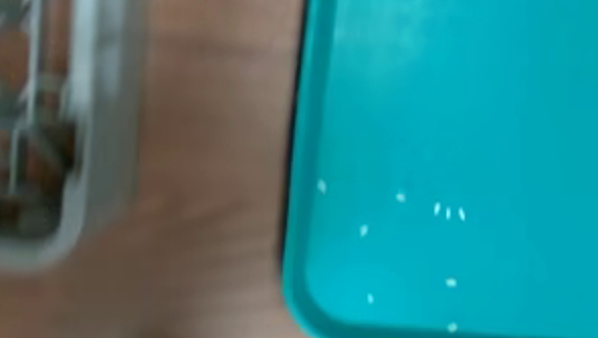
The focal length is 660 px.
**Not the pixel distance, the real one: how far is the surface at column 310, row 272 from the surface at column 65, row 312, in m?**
~0.149 meters

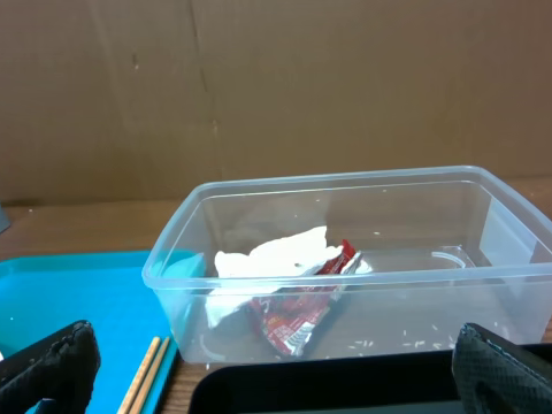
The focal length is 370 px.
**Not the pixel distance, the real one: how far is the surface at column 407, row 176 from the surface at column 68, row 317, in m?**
~0.394 meters

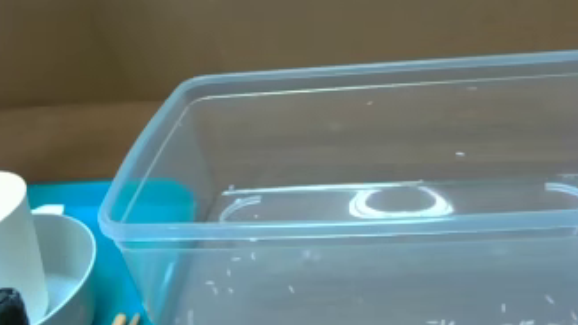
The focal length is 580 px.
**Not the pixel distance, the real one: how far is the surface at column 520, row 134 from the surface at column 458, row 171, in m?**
~0.054 meters

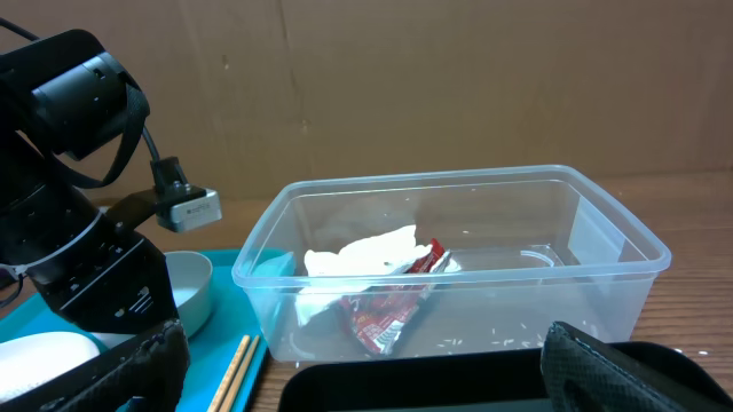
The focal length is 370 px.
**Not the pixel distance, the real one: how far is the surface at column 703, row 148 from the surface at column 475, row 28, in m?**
~0.396 meters

